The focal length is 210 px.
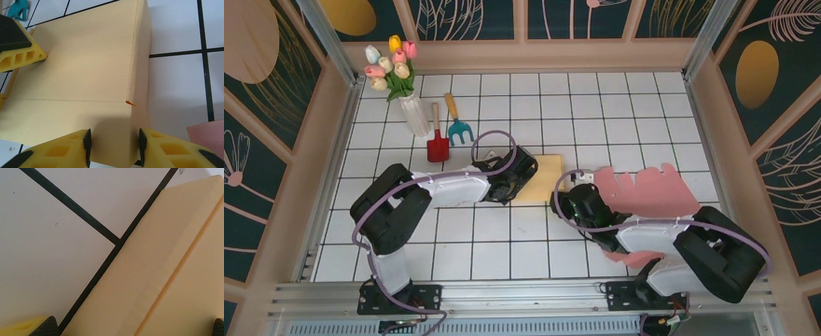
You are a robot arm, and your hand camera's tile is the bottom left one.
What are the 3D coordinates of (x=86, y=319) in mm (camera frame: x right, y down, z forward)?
(-11, 29, 90)

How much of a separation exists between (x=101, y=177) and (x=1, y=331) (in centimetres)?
7.6

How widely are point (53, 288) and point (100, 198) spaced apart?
48 millimetres

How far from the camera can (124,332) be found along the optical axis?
69mm

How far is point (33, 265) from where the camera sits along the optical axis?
93 mm

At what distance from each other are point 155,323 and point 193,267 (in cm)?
2.5

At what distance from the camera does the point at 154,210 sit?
10.3cm

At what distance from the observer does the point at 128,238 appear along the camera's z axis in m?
0.11

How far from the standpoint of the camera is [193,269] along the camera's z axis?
0.251 ft

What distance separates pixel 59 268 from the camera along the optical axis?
0.321 ft

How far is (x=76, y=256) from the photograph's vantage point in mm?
100

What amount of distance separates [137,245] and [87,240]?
0.02 meters

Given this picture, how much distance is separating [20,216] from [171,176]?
0.261 ft

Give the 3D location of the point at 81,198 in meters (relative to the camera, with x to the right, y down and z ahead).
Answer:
(-0.014, -0.024, 0.096)

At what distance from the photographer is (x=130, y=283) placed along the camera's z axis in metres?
0.08

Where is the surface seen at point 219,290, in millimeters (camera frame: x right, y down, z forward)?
(46, 17, 84)

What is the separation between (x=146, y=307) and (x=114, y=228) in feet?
0.16

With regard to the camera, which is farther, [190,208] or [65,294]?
[65,294]

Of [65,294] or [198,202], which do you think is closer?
[198,202]

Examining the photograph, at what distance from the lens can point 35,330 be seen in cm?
8.0

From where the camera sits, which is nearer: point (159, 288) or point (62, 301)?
point (159, 288)
